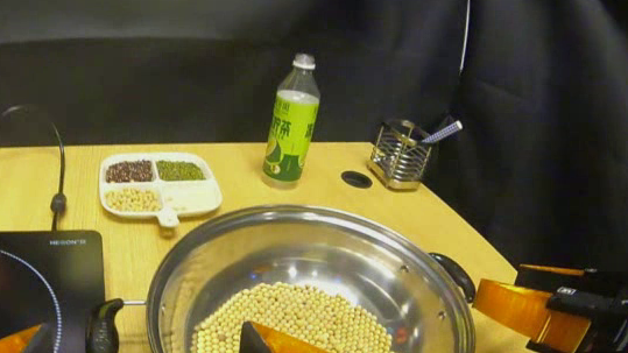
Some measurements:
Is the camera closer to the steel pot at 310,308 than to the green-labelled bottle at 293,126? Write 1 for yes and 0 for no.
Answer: 1
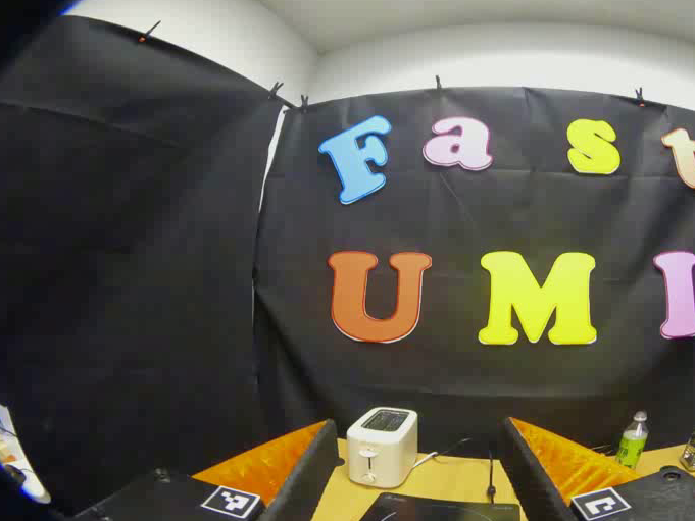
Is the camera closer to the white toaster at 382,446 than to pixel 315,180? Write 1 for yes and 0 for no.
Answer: 1
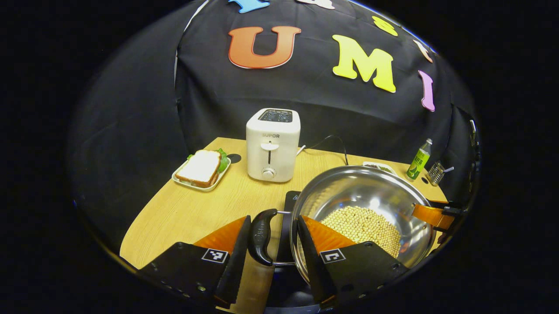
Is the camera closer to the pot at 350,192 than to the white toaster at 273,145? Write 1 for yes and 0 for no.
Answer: 1
